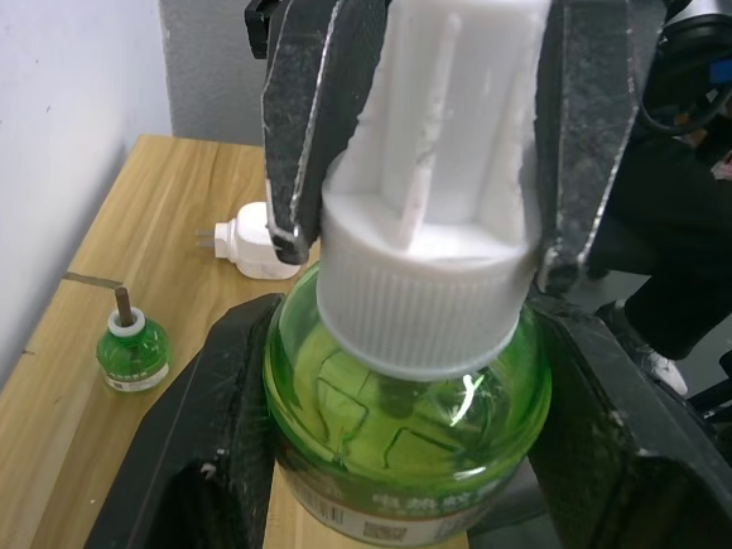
measured depth of point x=158, y=273 (centimetres) = 38.8
shallower of the white ribbed cap at x=434, y=203 and the mosquito repellent heater at x=258, y=239 = white ribbed cap
estimated depth of the green liquid bottle at x=403, y=418 (centimetres) = 6.4
